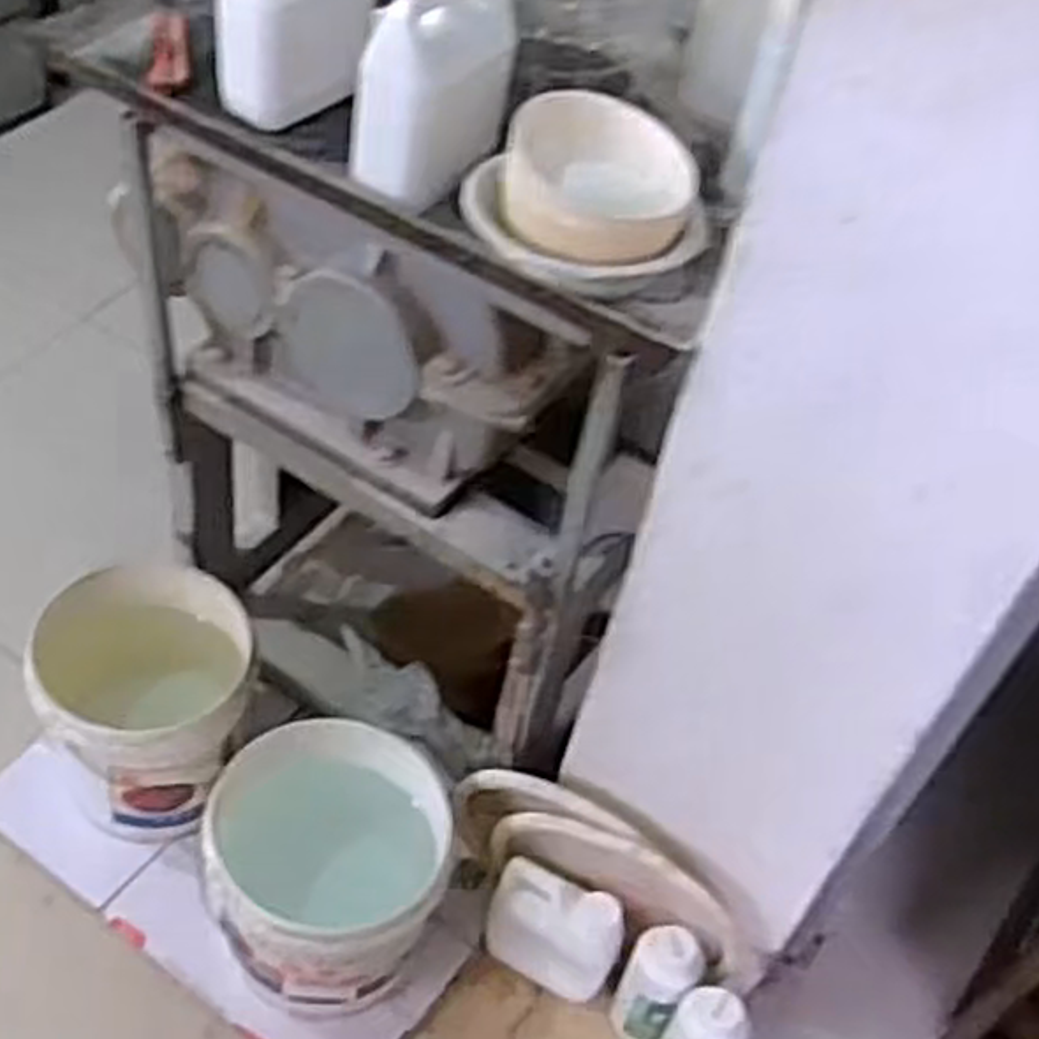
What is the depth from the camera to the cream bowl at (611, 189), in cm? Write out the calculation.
Opposite edges: (500, 178), (700, 178)
Physical span across the line of sight ≈ 15.5 cm
Apparent span = 700 - 500 = 200 px
Focal length ≈ 1290 px
Depth = focal length * physical span / apparent span = 1290 * 15.5 / 200 = 100.0 cm
